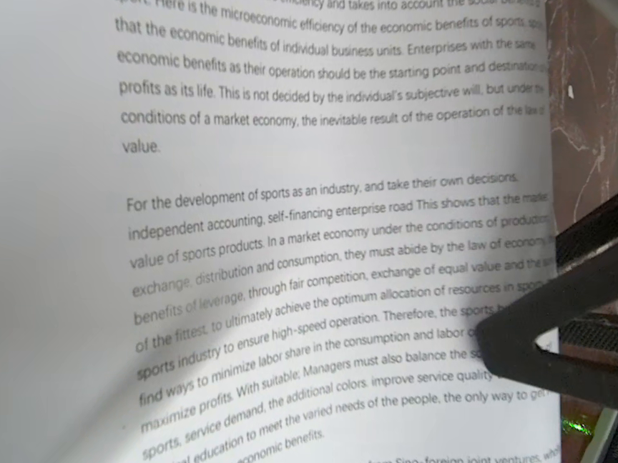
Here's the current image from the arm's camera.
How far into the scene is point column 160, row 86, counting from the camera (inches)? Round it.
It's about 4 inches away.
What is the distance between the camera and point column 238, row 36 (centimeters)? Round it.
I'd estimate 13 centimeters.
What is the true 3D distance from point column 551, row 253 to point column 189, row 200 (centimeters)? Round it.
Around 13 centimeters, point to point.
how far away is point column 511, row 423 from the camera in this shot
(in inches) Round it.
About 7 inches from the camera.
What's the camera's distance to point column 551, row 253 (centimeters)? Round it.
Its depth is about 19 centimeters.
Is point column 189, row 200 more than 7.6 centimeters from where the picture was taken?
Yes.
